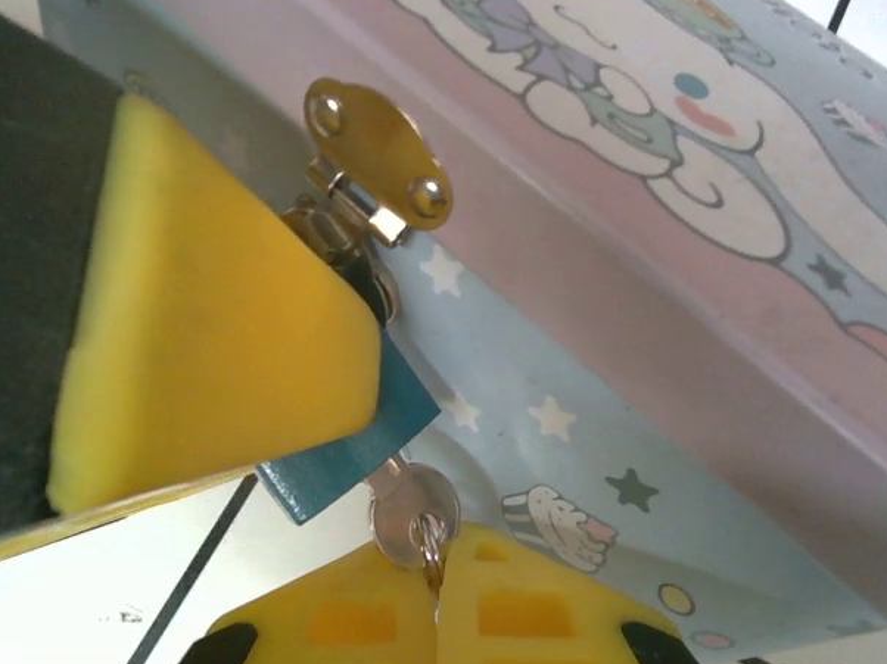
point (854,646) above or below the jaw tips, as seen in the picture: below
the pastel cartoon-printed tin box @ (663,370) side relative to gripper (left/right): right
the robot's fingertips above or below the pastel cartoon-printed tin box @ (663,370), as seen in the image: below
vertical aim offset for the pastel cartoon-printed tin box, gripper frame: up: 4 cm
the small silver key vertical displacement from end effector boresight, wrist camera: up: 2 cm
